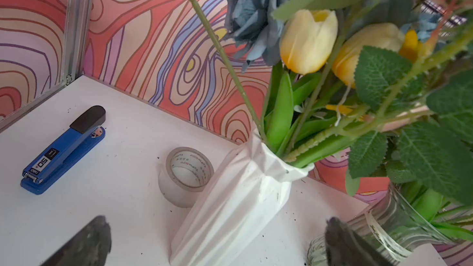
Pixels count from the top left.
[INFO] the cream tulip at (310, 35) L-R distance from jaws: 6.0 centimetres to the right
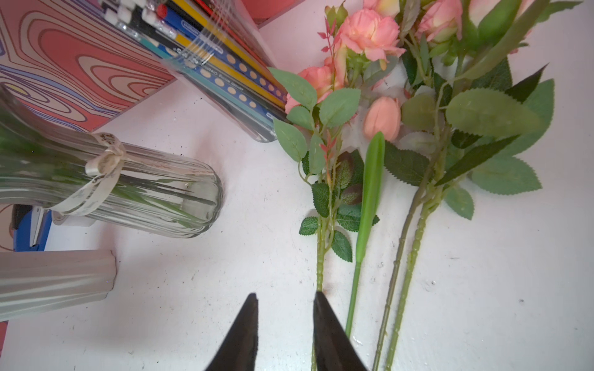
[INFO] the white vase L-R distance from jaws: 34.4 centimetres to the left
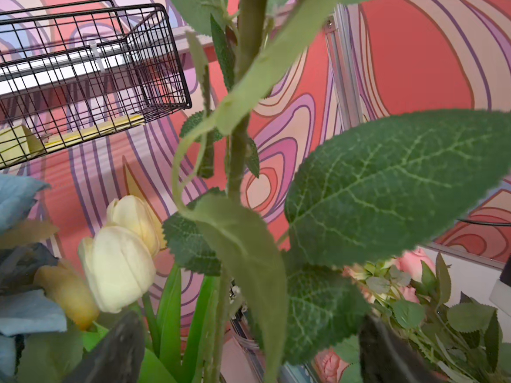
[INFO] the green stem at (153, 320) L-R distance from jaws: 6.0 centimetres to the left
